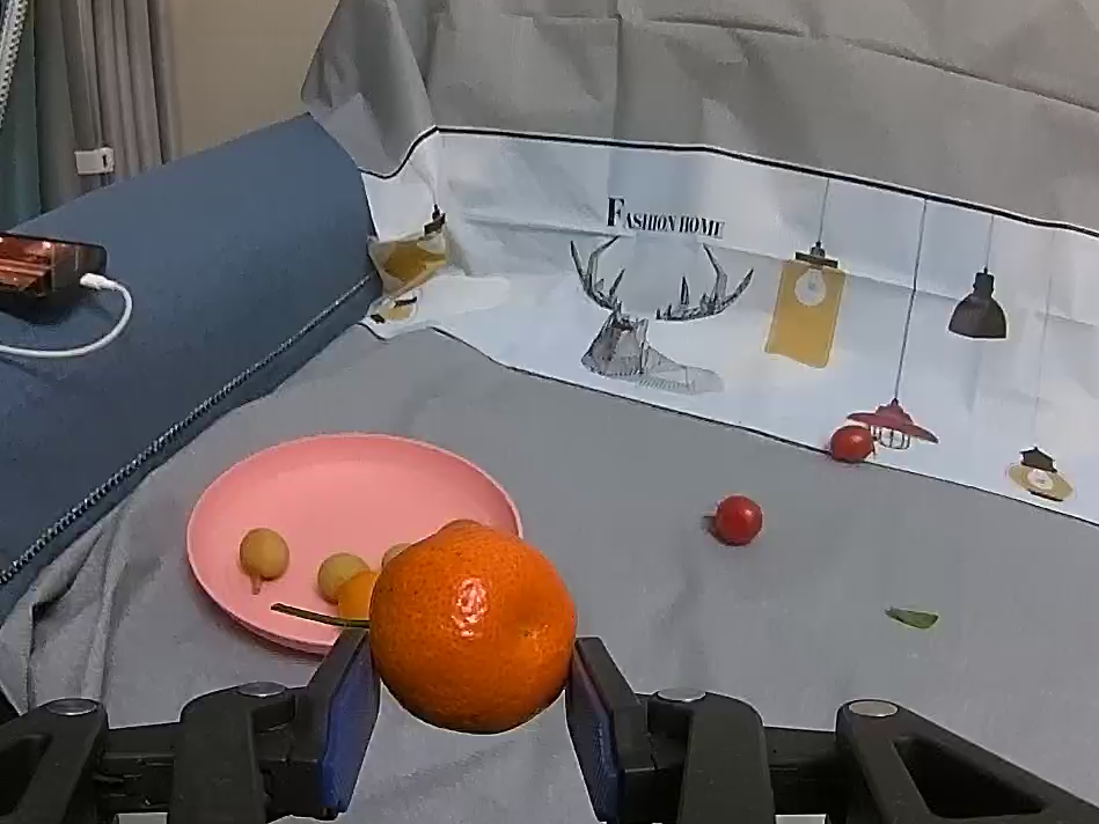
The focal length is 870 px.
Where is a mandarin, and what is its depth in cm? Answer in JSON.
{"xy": [471, 613], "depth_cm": 13.1}
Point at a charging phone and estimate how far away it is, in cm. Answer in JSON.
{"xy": [21, 273], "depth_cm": 45.8}
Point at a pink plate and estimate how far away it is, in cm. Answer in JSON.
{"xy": [337, 493], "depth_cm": 55.8}
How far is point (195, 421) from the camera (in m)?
0.591
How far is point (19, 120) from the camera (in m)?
0.881
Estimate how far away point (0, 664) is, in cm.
40.0
